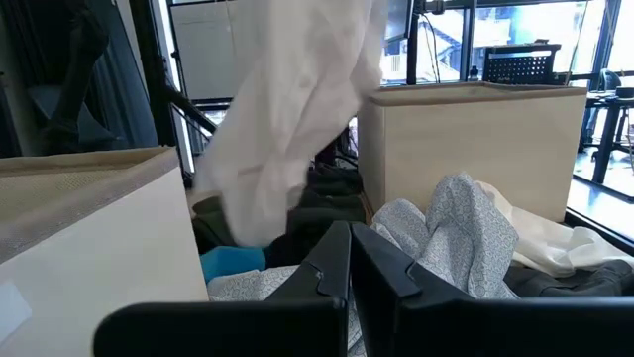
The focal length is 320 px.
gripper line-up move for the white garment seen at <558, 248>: 0.287 m to the right, 0.165 m down
